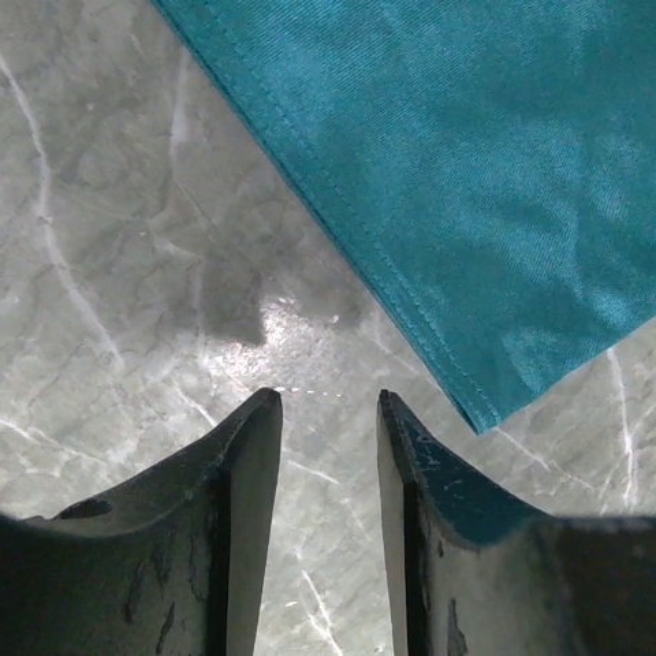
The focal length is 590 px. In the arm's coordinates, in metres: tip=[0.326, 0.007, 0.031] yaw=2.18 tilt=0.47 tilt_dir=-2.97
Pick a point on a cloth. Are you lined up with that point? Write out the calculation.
Cloth: at (543, 153)
Where the gripper would land: (313, 356)
Error right in the image ~ 0.062 m
Error up in the image ~ 0.056 m
Image right, in the arm's axes = (cos(yaw), sin(yaw)) = (cos(2.18), sin(2.18)) = (-0.572, 0.820)
Image up, in the arm's axes = (-sin(yaw), cos(yaw)) = (-0.820, -0.572)
Move = error right * image right + error up * image up = 0.062 * (-0.572, 0.820) + 0.056 * (-0.820, -0.572) = (-0.081, 0.019) m
Goal = tip + move = (0.326, 0.007) + (-0.081, 0.019) = (0.245, 0.026) m
Distance to move = sqrt((-0.081)**2 + 0.019**2) = 0.083 m
Lined up (within 0.02 m)? 0.083 >= 0.02, so no
